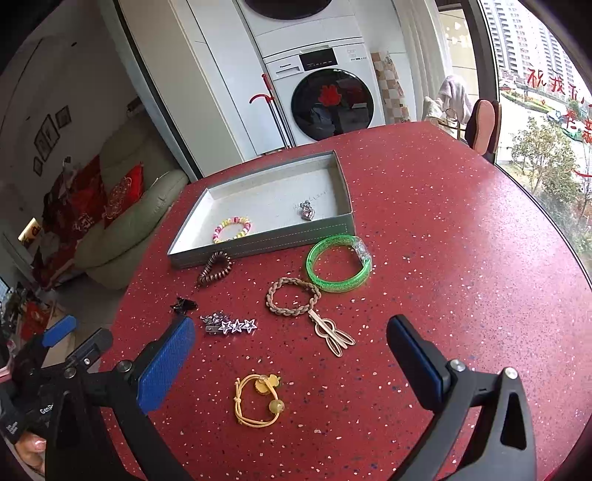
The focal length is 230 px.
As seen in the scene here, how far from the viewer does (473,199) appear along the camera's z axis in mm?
250

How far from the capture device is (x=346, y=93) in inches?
41.47

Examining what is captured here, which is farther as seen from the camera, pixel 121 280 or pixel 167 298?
pixel 121 280

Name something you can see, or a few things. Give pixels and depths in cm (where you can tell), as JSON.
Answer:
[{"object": "pink-and-yellow bead bracelet", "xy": [231, 229]}, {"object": "green bangle", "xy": [339, 263]}, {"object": "yellow cord bracelet", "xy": [259, 402]}, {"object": "brown coil bracelet", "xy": [215, 269]}, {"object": "small silver charm", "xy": [306, 210], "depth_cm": 33.0}, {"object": "beige clip", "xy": [333, 335], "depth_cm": 20.2}]

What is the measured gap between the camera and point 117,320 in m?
0.330

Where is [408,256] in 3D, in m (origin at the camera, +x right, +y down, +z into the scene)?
(0.135, 0.004, 0.234)

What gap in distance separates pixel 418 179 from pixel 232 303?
0.343 meters

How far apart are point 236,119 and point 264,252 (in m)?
1.212

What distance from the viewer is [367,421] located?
13.8 cm

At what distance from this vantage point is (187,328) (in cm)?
9.8

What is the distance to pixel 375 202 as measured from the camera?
314mm

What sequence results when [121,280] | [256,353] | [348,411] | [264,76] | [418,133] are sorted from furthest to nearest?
1. [121,280]
2. [264,76]
3. [418,133]
4. [256,353]
5. [348,411]

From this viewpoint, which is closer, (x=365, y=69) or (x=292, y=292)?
(x=292, y=292)

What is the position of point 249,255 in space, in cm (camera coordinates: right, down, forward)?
(-5.7, 0.4, 32.2)

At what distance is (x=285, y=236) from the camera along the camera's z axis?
11.36 inches

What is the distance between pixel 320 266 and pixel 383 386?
15.4cm

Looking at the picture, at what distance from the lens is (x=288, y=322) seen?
23.0cm

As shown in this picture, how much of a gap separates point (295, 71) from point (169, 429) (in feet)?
4.806
